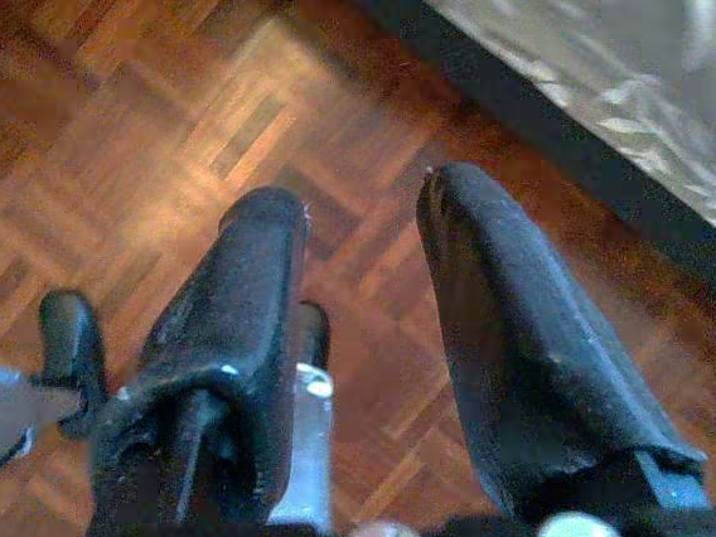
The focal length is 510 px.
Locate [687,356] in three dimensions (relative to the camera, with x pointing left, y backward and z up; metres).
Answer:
(-0.457, -0.708, -0.121)

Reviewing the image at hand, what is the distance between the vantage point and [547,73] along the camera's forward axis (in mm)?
451

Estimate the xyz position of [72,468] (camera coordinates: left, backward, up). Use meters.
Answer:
(0.375, -0.672, -0.262)

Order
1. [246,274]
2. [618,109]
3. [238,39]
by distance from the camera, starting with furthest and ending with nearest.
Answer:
1. [238,39]
2. [618,109]
3. [246,274]

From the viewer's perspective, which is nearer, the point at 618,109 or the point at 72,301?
the point at 618,109

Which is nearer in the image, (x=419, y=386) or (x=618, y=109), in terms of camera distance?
(x=618, y=109)

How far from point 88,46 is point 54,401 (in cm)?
44.1

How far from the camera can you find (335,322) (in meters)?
0.69

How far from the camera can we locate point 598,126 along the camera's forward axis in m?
0.47

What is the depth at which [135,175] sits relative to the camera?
2.143 ft

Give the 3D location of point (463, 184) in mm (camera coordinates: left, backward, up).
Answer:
(-17, -84, 14)

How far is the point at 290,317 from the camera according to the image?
0.07 metres

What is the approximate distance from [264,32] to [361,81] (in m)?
0.14

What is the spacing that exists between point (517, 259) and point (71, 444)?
756mm

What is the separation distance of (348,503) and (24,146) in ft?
2.12

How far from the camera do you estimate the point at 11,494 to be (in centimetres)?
68.1

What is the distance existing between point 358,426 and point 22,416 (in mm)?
395

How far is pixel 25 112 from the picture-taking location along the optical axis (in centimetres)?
65.6

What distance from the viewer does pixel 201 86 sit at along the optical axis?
647 mm

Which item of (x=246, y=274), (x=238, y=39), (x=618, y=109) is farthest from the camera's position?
(x=238, y=39)

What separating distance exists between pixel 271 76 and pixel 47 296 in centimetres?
40.4

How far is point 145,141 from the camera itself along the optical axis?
650mm

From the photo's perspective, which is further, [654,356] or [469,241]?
[654,356]
